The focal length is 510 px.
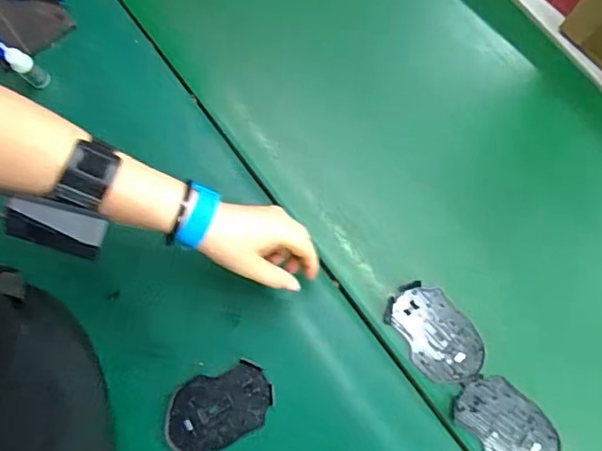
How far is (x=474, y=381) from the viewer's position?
53.5cm

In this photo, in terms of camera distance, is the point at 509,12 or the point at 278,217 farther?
the point at 509,12

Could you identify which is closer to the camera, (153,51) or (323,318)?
(323,318)

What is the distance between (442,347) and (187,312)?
0.276 m

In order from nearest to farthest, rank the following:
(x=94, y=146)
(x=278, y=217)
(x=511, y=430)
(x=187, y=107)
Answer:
(x=94, y=146) < (x=278, y=217) < (x=511, y=430) < (x=187, y=107)

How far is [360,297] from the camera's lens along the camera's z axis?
1.853 ft

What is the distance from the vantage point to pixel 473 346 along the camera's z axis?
54.1 centimetres

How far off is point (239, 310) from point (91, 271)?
0.542ft

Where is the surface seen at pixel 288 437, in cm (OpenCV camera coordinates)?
(-1.3, 22.0, 54.0)

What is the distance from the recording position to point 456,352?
0.541 metres

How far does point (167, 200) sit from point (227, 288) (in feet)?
0.508

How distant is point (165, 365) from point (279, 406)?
127mm

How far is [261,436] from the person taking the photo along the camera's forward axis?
21.19 inches

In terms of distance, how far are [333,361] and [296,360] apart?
0.040m

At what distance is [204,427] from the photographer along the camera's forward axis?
0.537m

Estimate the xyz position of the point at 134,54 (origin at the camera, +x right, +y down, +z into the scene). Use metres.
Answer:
(-0.197, -0.203, 0.621)

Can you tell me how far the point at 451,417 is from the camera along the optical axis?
0.533 metres

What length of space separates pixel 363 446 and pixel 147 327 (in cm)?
26.2

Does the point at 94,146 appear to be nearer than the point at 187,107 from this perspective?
Yes

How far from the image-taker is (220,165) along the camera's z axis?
1.959 ft

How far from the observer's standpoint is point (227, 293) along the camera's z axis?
1.865 ft

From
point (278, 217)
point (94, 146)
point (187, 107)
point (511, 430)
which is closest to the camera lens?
point (94, 146)

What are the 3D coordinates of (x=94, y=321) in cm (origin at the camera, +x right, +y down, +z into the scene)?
(-21.9, 10.2, 56.4)
